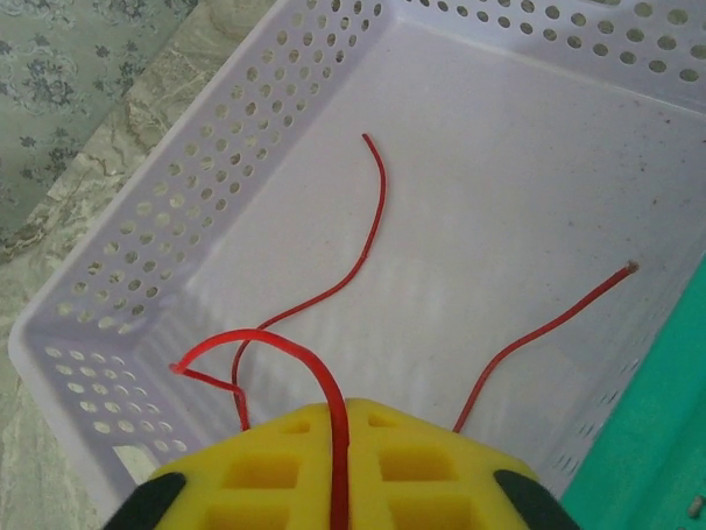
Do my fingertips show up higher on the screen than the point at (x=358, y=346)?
No

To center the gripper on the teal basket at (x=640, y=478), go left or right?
Right

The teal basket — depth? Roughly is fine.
112 mm

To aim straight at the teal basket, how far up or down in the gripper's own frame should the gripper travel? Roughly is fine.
27 mm down

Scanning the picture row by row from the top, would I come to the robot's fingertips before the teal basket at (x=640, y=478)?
Yes

